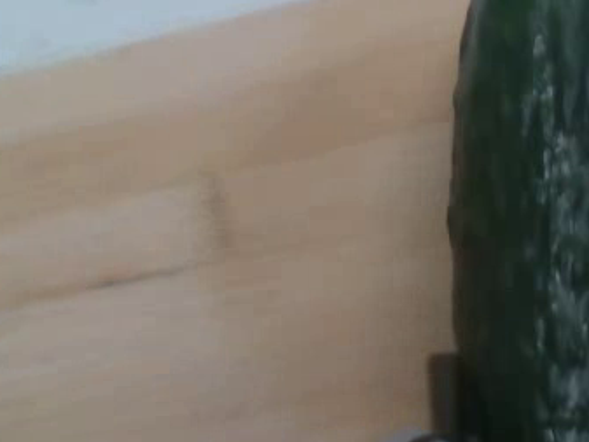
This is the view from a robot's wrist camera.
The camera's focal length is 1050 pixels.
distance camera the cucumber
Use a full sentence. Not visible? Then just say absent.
Judging by eye, the cucumber is 6.6 inches from the camera.
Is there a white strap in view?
no
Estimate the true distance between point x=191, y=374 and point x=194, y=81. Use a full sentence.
From point x=191, y=374 to point x=194, y=81 it is 3.2 inches.
